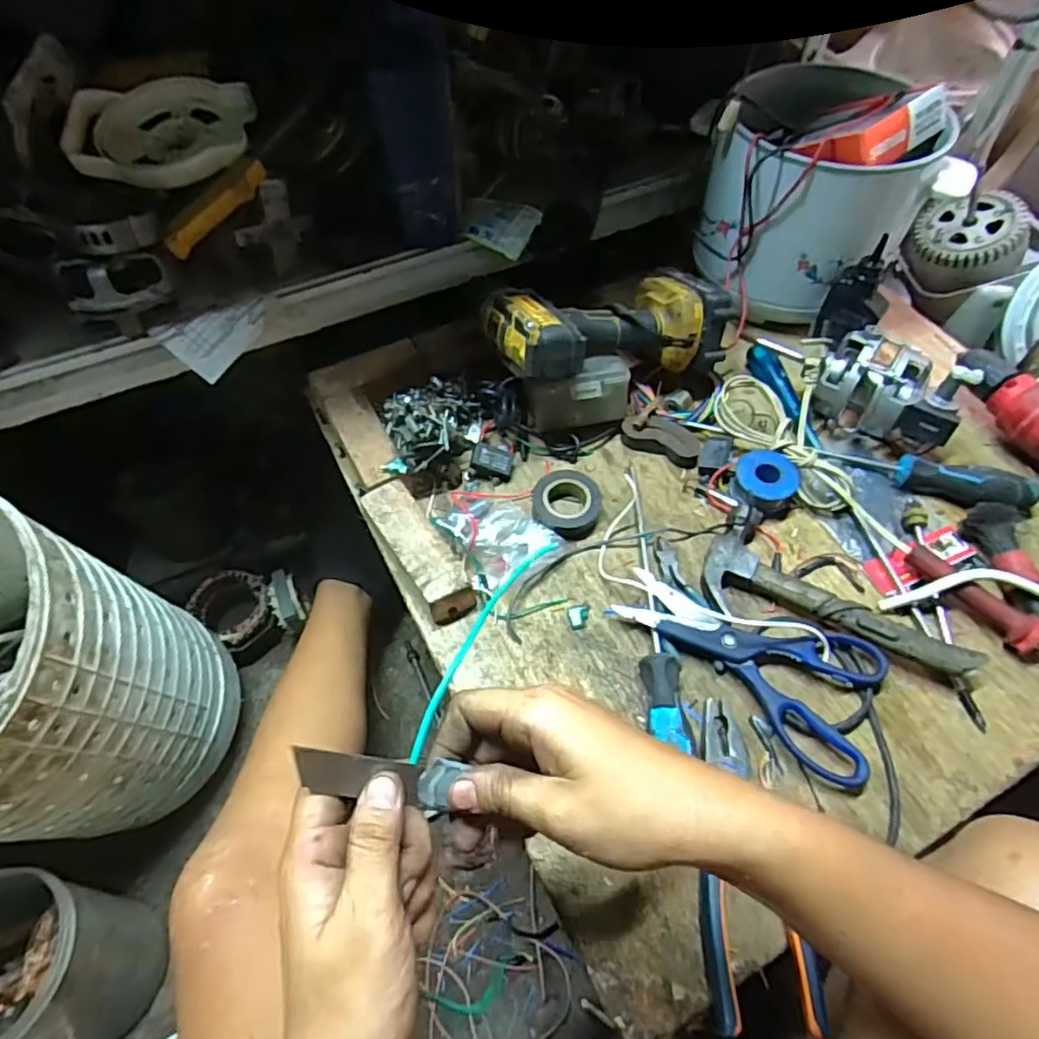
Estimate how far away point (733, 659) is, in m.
0.482
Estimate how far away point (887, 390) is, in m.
0.551
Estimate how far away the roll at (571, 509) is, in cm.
56.5
